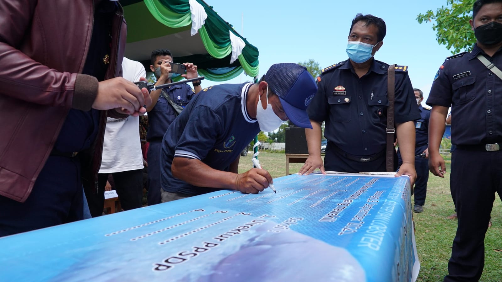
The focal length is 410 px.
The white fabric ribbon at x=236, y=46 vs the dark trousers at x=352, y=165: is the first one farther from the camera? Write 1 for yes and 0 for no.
1
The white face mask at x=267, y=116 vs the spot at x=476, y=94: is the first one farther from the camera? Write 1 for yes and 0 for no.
0
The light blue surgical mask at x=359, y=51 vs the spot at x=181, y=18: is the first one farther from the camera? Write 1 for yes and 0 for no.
0
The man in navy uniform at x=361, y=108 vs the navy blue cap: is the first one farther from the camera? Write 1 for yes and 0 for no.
1
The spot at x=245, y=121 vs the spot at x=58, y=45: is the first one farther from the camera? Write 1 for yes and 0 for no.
1
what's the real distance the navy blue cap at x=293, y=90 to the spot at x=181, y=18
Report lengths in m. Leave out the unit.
2.30
